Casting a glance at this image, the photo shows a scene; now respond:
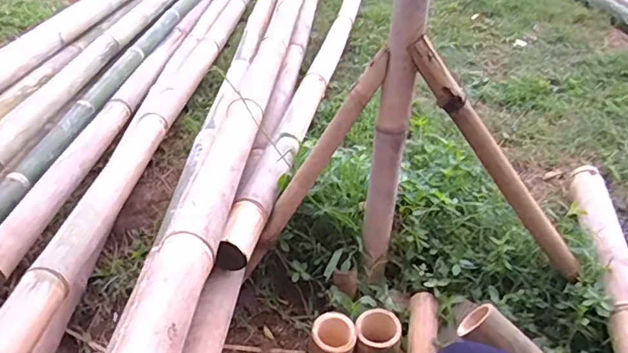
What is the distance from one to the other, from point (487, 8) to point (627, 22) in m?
0.54

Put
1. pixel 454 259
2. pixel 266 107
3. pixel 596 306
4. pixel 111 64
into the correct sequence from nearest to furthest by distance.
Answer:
pixel 596 306
pixel 454 259
pixel 266 107
pixel 111 64

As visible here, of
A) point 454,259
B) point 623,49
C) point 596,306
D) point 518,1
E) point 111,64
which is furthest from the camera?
point 518,1

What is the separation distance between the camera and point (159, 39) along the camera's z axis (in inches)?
68.65

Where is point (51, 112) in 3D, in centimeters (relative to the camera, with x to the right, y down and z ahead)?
(-65.7, -16.1, 129.7)

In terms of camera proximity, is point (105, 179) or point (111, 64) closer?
point (105, 179)

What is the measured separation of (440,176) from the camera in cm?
114.6

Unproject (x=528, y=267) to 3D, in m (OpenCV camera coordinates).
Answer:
(0.438, 0.186, 1.046)

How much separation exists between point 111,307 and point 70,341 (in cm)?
9.3

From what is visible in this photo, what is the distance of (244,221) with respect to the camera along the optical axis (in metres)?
0.90

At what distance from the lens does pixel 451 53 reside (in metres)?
1.90

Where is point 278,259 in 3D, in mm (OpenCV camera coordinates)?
(-75, 175, 1089)

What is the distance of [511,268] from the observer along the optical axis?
1009mm

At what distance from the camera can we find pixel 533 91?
164.1 cm

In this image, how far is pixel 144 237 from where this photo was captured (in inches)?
44.98

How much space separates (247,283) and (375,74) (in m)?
0.50

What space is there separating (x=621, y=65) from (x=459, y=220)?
110.0cm

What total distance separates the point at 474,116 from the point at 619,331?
44.8 cm

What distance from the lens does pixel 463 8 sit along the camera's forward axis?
2275mm

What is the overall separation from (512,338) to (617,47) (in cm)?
149.6

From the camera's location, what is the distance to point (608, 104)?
5.183 ft

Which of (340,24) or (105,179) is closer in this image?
(105,179)

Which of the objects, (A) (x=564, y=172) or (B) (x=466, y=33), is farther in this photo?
(B) (x=466, y=33)
